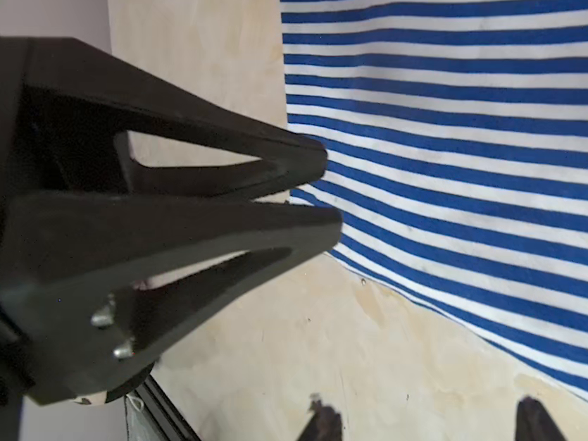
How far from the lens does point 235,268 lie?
0.159m

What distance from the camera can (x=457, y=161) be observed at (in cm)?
18.4

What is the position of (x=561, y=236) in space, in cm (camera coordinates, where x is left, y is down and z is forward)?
(-9.3, 0.6, 15.0)

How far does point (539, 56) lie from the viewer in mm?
143

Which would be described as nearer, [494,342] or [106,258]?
[106,258]

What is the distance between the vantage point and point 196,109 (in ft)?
0.502

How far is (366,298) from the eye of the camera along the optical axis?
262 millimetres

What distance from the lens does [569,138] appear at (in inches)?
5.51

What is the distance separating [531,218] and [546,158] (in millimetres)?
22

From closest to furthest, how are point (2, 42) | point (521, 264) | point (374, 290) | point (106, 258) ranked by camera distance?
1. point (106, 258)
2. point (2, 42)
3. point (521, 264)
4. point (374, 290)

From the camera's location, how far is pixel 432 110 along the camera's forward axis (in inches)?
7.52

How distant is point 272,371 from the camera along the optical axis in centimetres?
37.4

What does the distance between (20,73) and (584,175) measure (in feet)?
0.534

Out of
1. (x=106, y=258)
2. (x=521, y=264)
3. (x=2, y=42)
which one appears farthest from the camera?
(x=521, y=264)

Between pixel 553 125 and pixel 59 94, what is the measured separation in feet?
0.479

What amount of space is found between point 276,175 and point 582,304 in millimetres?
115

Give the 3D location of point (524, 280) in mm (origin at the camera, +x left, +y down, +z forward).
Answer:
(-86, 22, 166)

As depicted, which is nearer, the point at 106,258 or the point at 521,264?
the point at 106,258

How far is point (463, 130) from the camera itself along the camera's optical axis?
17.8cm

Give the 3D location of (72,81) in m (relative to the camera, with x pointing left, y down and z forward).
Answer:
(0.056, -0.036, 0.144)

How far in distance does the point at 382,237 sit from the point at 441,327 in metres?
0.050

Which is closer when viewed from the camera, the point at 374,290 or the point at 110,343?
the point at 110,343

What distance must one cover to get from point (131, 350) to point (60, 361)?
0.056ft
